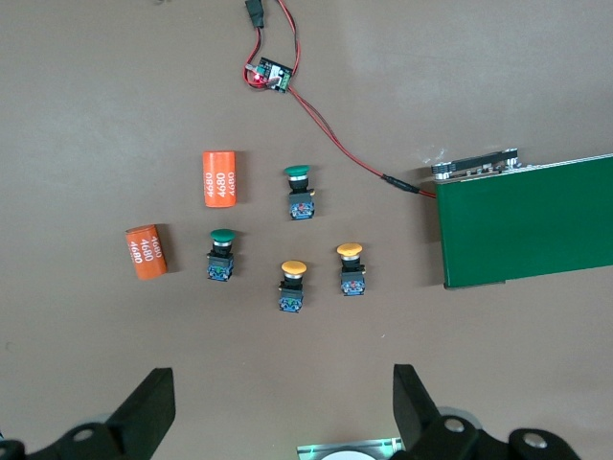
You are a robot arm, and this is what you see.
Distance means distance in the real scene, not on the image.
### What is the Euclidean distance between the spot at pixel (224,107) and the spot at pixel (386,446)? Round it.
~65 cm

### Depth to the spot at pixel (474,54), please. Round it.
~51 cm

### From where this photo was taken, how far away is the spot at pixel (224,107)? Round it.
~55 cm

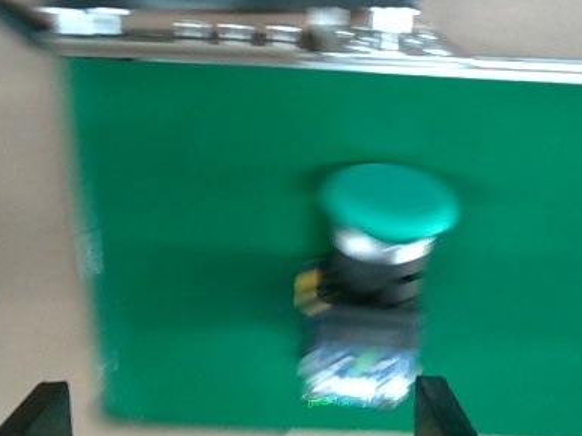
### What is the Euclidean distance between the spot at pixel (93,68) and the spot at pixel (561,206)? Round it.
~16 cm

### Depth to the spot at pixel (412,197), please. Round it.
~19 cm

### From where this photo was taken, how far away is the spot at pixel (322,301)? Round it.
~20 cm

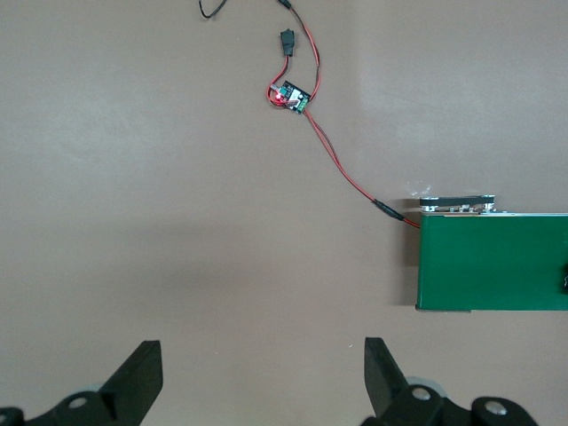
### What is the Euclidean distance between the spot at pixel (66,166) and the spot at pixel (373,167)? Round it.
~54 cm

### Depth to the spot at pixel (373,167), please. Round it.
~57 cm

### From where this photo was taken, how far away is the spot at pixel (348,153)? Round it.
~57 cm

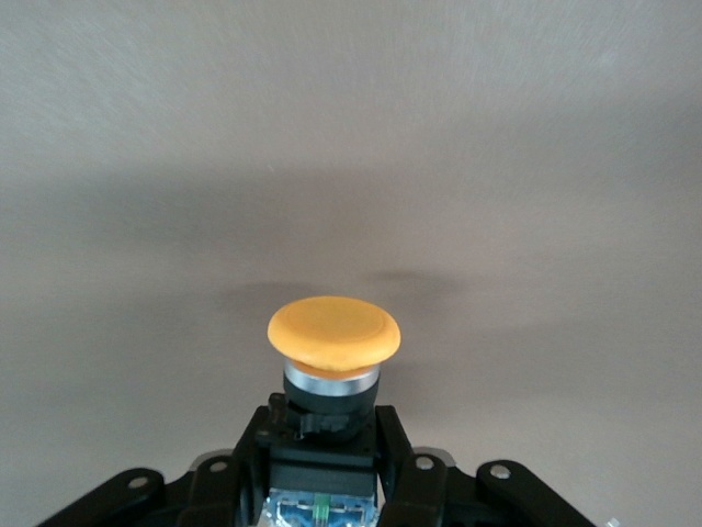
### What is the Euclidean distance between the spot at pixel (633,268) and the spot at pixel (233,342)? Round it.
~17 cm

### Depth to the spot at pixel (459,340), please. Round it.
~18 cm

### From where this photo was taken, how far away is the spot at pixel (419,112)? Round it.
~15 cm

